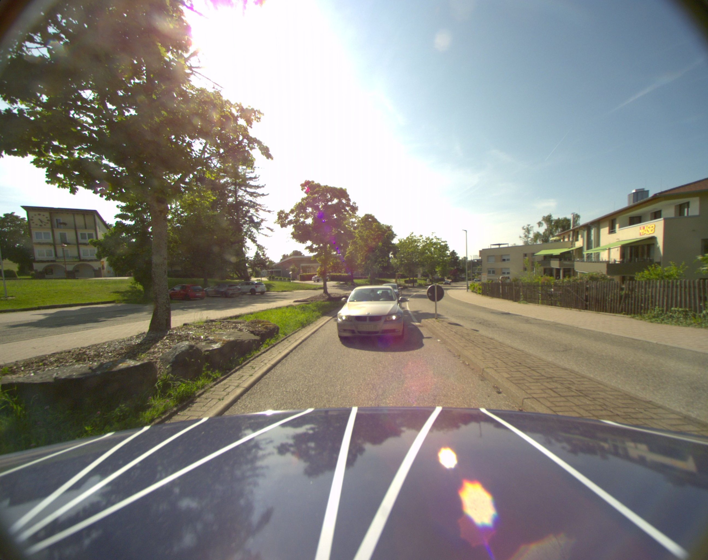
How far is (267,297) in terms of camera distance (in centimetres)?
2613

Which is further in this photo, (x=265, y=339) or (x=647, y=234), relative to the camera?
(x=647, y=234)

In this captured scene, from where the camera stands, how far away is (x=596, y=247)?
2673cm

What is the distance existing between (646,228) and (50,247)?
265 feet

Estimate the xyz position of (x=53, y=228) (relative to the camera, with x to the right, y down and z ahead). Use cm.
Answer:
(-5251, -948, 4327)

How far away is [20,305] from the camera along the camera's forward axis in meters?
16.6

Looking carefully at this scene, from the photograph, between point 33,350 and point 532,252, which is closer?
point 33,350

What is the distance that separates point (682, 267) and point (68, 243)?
262ft

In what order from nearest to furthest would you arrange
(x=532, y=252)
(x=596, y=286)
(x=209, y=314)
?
(x=596, y=286)
(x=209, y=314)
(x=532, y=252)

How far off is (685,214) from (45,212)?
83.1 meters

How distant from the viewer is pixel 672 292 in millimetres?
7222

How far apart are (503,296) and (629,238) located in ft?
59.0

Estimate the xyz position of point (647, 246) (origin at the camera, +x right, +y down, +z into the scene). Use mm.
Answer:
(25265, -3158, 21513)

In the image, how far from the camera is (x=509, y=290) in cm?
1652

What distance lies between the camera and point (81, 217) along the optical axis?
150 ft

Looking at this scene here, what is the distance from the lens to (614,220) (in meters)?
28.2

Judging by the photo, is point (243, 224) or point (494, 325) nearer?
point (494, 325)

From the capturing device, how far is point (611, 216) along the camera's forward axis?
27820 mm

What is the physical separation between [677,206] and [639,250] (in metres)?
4.41

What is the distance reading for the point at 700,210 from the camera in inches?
719

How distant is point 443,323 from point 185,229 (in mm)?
27976

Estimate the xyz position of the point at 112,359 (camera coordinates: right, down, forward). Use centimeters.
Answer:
(-396, 124, 405)

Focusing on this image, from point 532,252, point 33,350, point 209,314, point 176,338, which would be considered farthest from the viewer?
point 532,252
